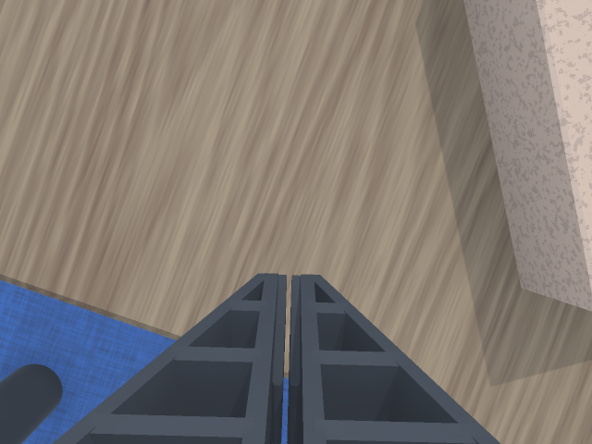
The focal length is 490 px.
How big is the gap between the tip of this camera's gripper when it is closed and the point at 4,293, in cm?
84.4

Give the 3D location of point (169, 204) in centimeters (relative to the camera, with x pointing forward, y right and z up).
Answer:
(11.7, -3.0, 0.4)

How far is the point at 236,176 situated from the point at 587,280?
7.9 centimetres

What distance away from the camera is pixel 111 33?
0.374 feet

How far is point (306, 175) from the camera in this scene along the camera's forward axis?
119 mm

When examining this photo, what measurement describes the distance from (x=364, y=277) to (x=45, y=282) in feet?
0.252

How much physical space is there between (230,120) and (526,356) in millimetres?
97

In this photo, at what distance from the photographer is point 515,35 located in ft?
0.336

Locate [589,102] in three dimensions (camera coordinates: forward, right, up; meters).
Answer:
(0.094, 0.057, 0.023)

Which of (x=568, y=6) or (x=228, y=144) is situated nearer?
(x=568, y=6)

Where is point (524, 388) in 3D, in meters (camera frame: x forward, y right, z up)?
(0.127, 0.060, -0.043)

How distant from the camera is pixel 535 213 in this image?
11.1 centimetres

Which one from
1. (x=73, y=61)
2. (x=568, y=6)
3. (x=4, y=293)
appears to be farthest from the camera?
(x=4, y=293)

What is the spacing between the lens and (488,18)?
0.111 m

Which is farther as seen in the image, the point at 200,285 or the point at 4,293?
the point at 4,293

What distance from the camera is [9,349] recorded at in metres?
0.789

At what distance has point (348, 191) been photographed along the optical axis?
120 mm

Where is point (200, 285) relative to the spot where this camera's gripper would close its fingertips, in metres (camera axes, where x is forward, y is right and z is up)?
(0.027, -0.022, 0.000)

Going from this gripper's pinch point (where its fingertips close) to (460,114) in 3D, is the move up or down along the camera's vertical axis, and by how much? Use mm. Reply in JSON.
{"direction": "up", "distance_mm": 43}

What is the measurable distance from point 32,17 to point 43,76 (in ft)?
0.045

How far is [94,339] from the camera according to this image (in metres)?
0.800

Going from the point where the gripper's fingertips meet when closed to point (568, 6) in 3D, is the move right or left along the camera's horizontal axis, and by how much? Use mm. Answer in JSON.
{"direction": "right", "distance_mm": 54}

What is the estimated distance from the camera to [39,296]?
79.0 cm

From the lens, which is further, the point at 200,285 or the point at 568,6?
the point at 200,285

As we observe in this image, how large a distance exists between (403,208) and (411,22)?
0.046 m

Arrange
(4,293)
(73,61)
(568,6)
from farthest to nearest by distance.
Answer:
(4,293) → (73,61) → (568,6)

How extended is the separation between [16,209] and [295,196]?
0.066 metres
